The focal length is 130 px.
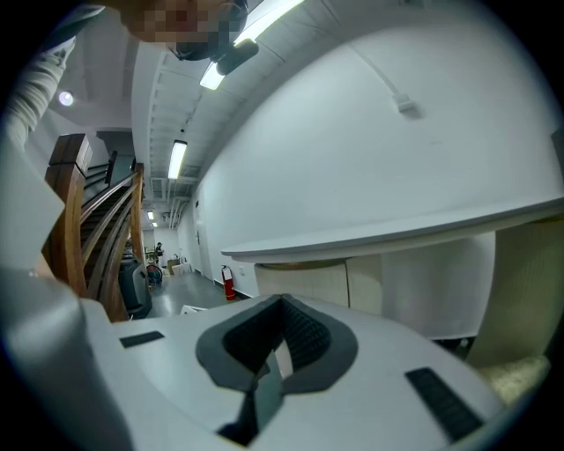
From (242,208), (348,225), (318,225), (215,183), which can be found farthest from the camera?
(215,183)

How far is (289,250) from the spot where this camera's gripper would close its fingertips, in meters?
0.070

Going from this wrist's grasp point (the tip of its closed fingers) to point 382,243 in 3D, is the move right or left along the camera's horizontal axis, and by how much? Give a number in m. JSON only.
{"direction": "right", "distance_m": 0.120}

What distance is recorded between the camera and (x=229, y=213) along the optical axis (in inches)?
63.19

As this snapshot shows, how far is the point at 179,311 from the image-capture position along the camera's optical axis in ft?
4.317

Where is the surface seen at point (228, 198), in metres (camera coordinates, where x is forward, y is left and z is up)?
(1.607, 0.708, 0.374)

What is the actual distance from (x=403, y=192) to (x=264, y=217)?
0.980m

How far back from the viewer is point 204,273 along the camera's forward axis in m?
2.805

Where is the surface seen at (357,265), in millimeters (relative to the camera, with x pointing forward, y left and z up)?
(232, -142, -73)

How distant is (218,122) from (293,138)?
1.608 m

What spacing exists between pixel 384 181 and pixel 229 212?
1591 millimetres

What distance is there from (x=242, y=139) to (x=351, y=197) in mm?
1392

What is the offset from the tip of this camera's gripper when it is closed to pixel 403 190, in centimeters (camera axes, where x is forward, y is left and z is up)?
(37.7, -56.3, 22.6)

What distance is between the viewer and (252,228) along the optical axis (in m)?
1.279

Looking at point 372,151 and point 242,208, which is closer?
point 372,151

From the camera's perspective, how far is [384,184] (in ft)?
1.769

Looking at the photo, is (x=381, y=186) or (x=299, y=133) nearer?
(x=381, y=186)

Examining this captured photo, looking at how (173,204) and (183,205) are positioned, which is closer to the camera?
(173,204)

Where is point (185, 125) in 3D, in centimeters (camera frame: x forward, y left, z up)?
(143.7, 149.3, 155.4)

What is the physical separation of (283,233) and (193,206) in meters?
3.221

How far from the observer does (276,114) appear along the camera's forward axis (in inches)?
38.51

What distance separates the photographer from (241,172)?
1.366 meters

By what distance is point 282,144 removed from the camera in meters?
0.954

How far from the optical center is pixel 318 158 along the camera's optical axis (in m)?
0.767

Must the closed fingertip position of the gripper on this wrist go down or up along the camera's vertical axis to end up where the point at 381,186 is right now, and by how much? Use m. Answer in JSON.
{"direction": "up", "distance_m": 0.257}

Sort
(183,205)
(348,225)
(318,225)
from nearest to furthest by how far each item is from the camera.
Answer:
(348,225) → (318,225) → (183,205)

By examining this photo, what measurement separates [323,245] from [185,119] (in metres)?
2.468
